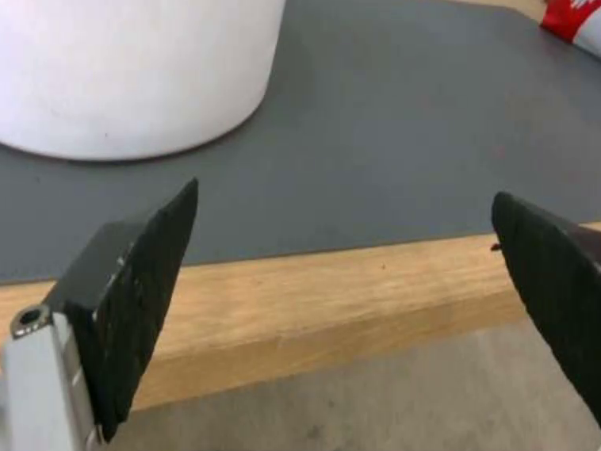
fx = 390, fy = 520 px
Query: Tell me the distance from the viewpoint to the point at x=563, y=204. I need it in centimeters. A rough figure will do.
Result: About 24 cm
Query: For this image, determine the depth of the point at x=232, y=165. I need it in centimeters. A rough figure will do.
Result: About 21 cm
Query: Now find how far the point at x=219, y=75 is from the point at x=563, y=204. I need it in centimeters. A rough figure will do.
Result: About 22 cm
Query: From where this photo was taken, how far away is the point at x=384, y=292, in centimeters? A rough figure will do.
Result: About 17 cm
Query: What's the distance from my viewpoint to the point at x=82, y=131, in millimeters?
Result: About 184 mm
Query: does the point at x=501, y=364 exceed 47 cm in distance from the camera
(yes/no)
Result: Yes
